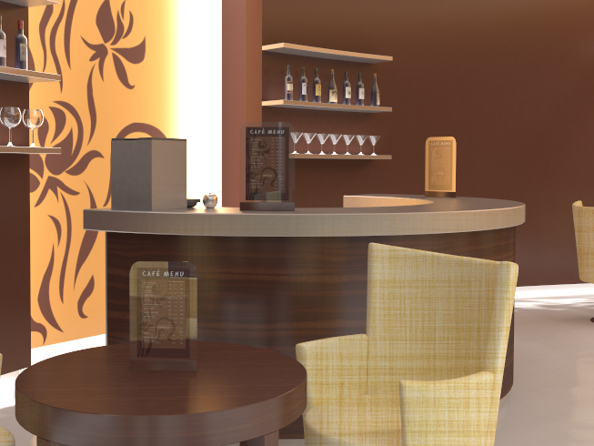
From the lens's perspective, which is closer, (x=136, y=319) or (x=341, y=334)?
(x=136, y=319)

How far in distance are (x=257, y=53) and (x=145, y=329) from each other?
4.36 metres

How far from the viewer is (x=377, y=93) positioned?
23.4 feet

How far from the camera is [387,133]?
7.42 m

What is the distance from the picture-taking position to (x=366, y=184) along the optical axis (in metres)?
7.31

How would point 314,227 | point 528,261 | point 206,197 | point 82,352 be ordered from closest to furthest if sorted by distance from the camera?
1. point 82,352
2. point 314,227
3. point 206,197
4. point 528,261

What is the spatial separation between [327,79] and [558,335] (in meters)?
2.83

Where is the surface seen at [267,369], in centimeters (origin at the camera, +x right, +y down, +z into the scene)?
(-9, 45, 250)

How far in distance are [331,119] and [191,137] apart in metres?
1.23

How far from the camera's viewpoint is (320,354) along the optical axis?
2.93 m

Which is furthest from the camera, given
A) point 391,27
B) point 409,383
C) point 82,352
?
point 391,27

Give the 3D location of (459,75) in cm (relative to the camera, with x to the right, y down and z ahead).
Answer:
(158, -143, 781)

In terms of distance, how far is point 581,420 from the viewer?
14.0 ft

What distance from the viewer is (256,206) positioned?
3.77 metres

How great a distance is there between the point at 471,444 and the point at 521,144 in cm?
611

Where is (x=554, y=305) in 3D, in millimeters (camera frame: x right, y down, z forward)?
(2442, 779, 7751)

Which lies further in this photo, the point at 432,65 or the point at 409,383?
the point at 432,65

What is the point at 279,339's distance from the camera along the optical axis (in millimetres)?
3609

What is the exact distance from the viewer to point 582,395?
4708 millimetres

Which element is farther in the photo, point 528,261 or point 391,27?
point 528,261

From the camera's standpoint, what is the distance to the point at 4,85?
4559 mm

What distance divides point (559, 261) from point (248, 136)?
5.56 meters

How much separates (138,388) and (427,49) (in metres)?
5.97
